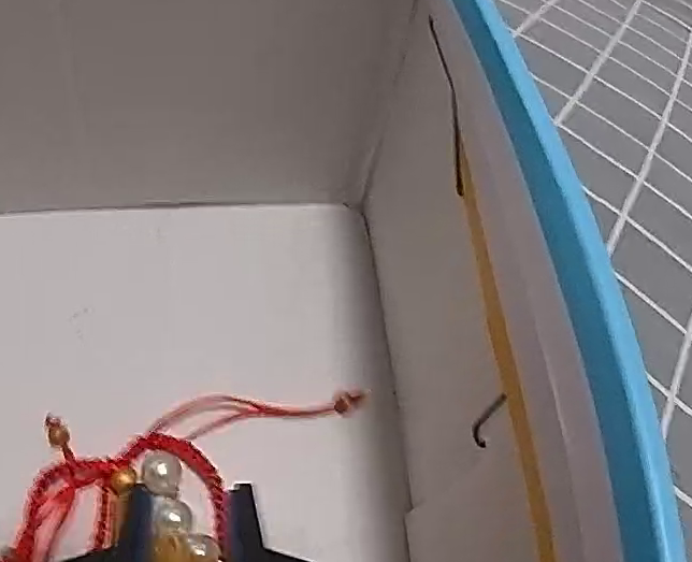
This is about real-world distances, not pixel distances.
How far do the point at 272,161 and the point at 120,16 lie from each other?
0.249ft

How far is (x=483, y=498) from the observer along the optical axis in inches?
5.44

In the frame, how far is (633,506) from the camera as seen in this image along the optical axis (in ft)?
0.280

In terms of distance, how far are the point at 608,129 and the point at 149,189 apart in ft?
0.794

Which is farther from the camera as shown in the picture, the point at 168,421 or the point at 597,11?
the point at 597,11

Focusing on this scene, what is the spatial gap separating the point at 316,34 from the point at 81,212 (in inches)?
4.28

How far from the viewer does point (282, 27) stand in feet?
0.570

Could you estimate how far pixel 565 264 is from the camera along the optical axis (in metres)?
0.106

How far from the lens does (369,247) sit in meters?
0.238

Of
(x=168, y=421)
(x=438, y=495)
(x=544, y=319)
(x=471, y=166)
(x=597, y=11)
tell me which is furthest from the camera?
(x=597, y=11)

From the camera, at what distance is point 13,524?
6.44 inches

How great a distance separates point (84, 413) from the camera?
0.186 metres

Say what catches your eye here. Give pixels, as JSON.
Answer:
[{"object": "red cord bracelet", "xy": [73, 494]}]

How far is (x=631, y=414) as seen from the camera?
0.090 meters

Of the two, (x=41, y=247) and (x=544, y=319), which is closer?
(x=544, y=319)

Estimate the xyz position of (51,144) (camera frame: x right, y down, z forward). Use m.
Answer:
(-0.093, -0.046, 0.195)

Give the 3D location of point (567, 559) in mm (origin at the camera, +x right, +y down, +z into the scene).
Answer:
(39, 44, 99)

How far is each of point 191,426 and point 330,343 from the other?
53mm
